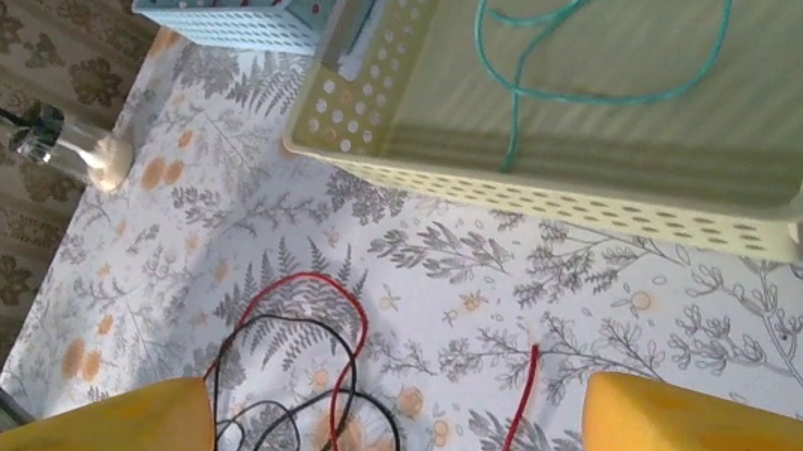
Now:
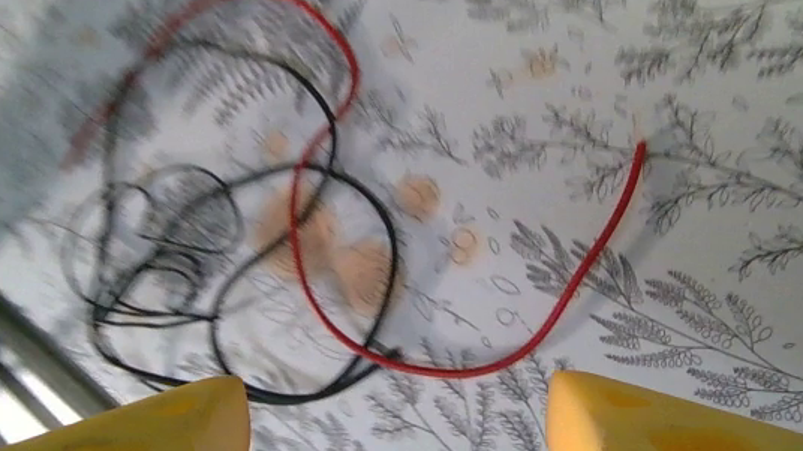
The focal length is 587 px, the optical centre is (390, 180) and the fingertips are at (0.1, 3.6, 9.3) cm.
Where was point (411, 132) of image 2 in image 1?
[401, 358]
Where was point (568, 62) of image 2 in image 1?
[487, 298]
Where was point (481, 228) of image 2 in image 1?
[450, 418]
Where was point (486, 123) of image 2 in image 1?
[445, 346]
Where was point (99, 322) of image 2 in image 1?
out of view
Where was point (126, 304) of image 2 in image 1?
out of view
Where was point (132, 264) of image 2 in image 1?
out of view
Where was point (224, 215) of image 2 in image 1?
[290, 434]
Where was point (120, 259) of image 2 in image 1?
out of view
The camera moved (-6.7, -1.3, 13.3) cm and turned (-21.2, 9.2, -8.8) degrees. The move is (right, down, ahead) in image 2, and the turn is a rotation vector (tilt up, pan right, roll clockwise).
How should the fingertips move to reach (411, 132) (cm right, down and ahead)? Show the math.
In image 1: (401, 358)
Lens distortion: small
With the camera's turn undone = (401, 358) rotated by (21.2, -9.2, 8.8) degrees = (297, 129)
Disparity in x = 297 - 411 = -114 px
Pixels from centre = 297 - 390 = -93 px
Depth = (focal length · move right - pixels from centre · move ahead) / disparity = (587 · (-6.7) - (-93) · 13.3) / (-114) = (-3932.9 - (-1236.9)) / (-114) = -2696 / (-114) = 23.6 cm
Right of the camera = (x - centre x) · depth / focal length = (411 - 390) · 23.6 / 587 = 0.8 cm
Down from the camera = (y - centre y) · depth / focal length = (132 - 180) · 23.6 / 587 = -1.9 cm
From the fingertips = (right, down, depth) - fingertips = (0.8, -1.9, 23.6) - (0.1, 3.6, 9.3) = (0.7, -5.5, 14.3) cm
Is that point where the fingertips would close? no
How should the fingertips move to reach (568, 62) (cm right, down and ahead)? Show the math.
In image 1: (487, 298)
Lens distortion: small
With the camera's turn undone = (487, 298) rotated by (21.2, -9.2, 8.8) degrees = (389, 85)
Disparity in x = 389 - 568 = -179 px
Pixels from centre = 389 - 390 = -1 px
Depth = (focal length · move right - pixels from centre · move ahead) / disparity = (587 · (-6.7) - (-1) · 13.3) / (-179) = (-3932.9 - (-13.3)) / (-179) = -3919.6 / (-179) = 21.9 cm
Right of the camera = (x - centre x) · depth / focal length = (568 - 390) · 21.9 / 587 = 6.6 cm
Down from the camera = (y - centre y) · depth / focal length = (62 - 180) · 21.9 / 587 = -4.4 cm
From the fingertips = (right, down, depth) - fingertips = (6.6, -4.4, 21.9) - (0.1, 3.6, 9.3) = (6.5, -8.0, 12.6) cm
Is that point where the fingertips would close? no
